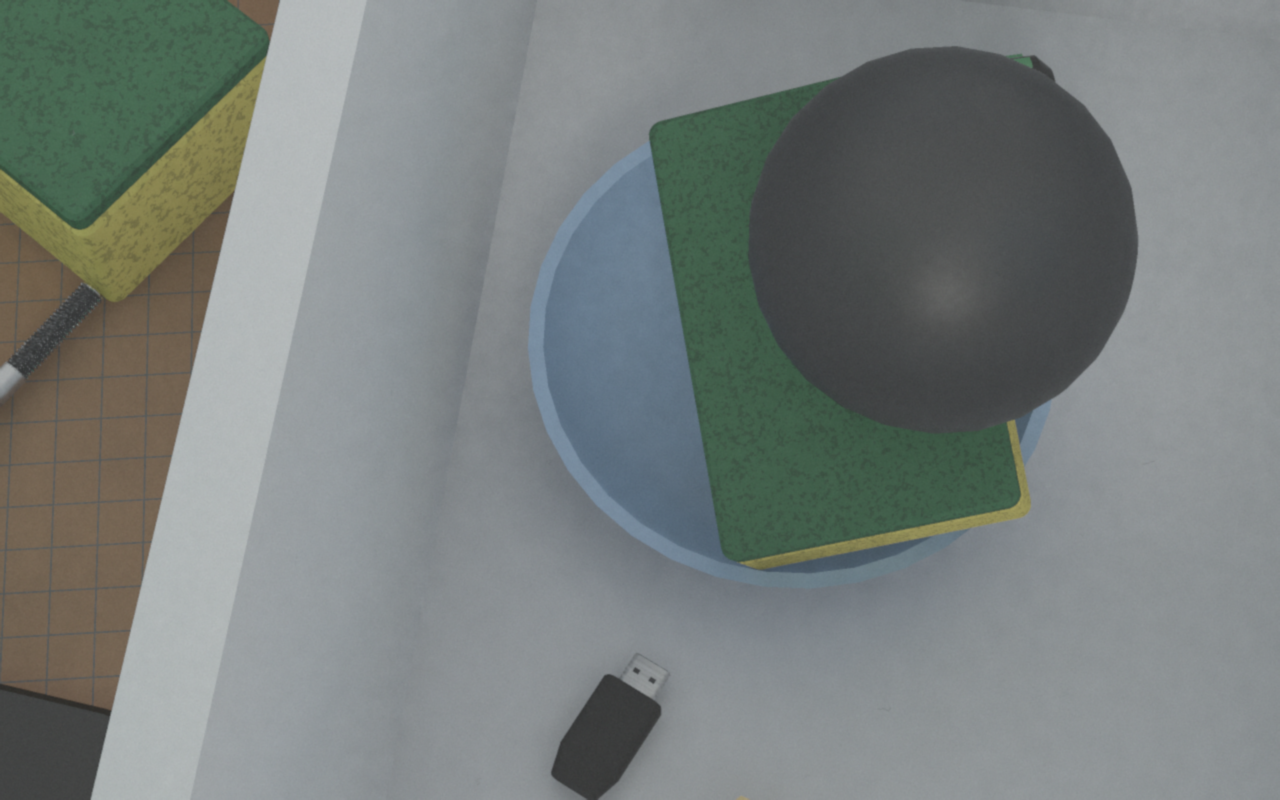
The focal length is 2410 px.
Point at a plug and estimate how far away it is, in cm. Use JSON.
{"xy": [610, 729], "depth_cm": 46.6}
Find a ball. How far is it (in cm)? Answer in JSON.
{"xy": [943, 240], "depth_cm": 37.6}
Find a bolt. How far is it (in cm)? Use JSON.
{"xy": [46, 339], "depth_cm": 50.3}
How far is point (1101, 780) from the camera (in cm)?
46.9
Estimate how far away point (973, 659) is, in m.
0.479
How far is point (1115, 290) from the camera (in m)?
0.391
